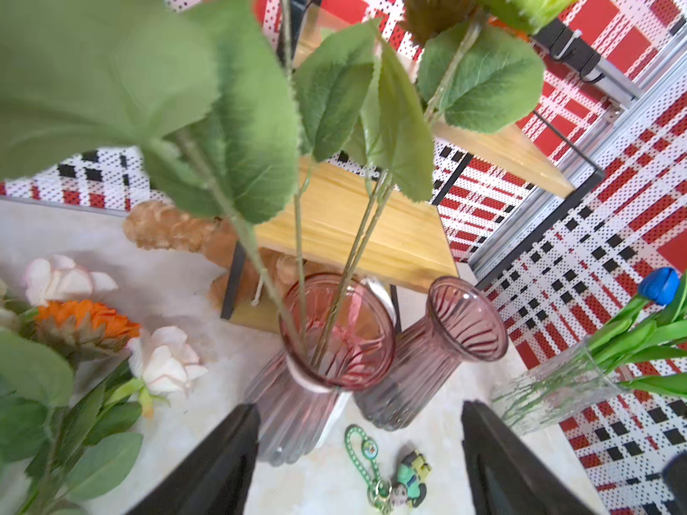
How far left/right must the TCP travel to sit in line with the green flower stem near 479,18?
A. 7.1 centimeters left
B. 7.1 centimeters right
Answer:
B
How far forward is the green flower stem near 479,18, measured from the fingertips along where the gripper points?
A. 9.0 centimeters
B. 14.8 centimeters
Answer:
B
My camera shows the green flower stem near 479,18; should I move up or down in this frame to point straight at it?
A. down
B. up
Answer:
B
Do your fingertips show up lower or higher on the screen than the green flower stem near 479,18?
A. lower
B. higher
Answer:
A
